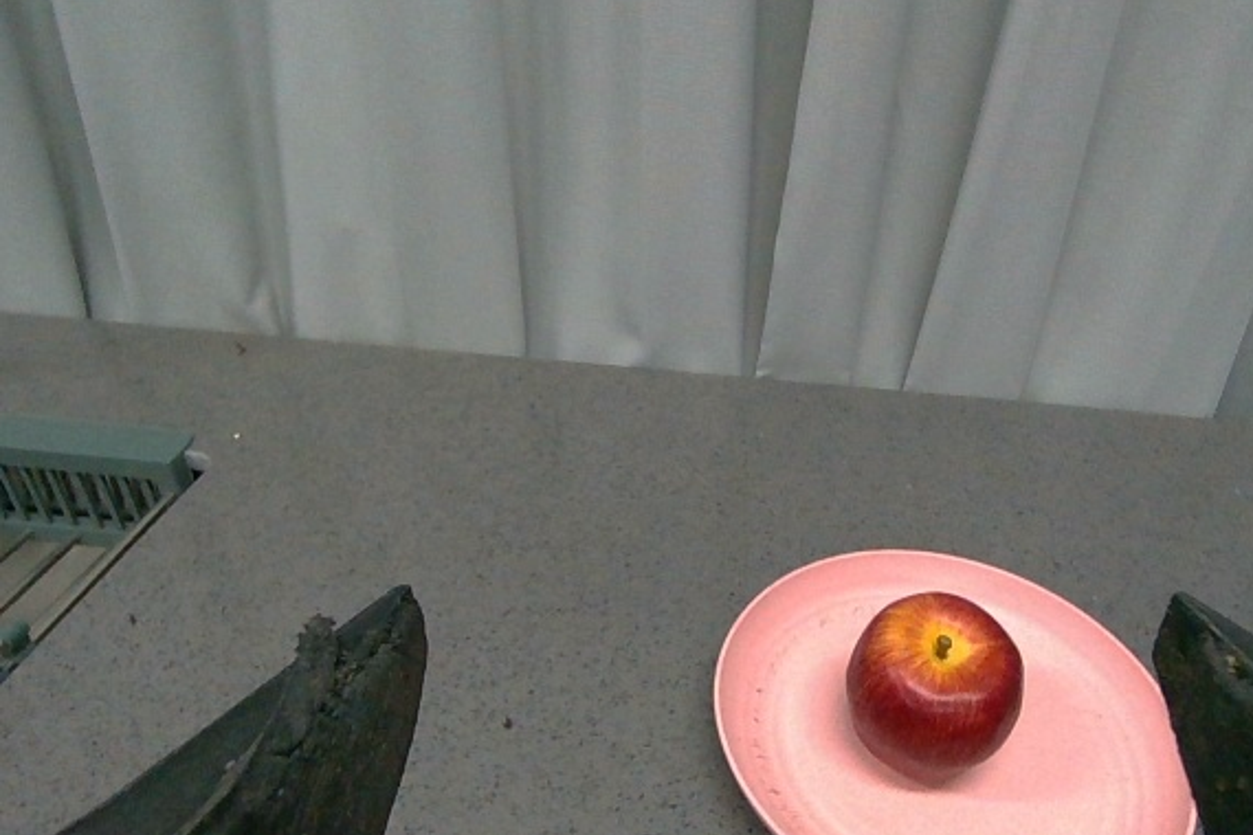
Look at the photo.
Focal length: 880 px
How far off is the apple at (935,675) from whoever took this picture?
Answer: 0.380 m.
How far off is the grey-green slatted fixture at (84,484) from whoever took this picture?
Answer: 0.607 m.
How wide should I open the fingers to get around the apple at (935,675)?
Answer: 0.075 m.
